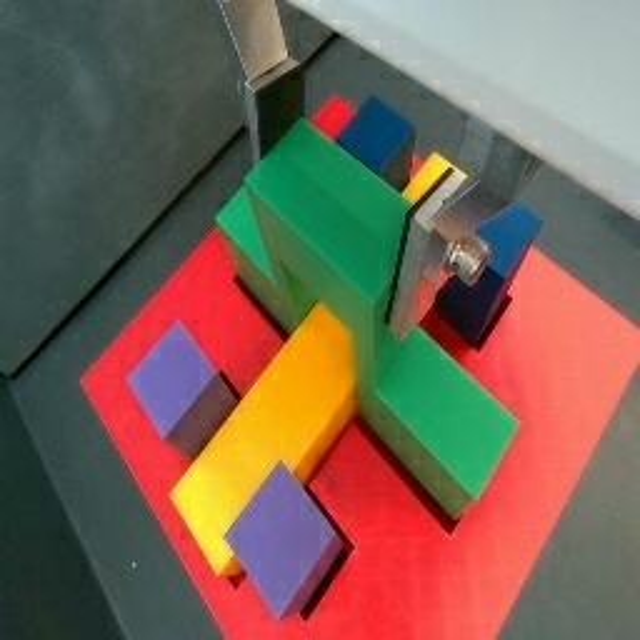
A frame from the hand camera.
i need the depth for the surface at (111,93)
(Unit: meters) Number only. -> 0.312
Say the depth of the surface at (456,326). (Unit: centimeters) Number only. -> 21.3
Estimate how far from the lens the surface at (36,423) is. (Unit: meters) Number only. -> 0.293
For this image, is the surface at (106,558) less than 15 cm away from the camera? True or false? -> false
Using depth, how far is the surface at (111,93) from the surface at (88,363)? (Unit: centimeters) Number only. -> 16.3
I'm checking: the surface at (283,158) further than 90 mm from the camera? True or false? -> true
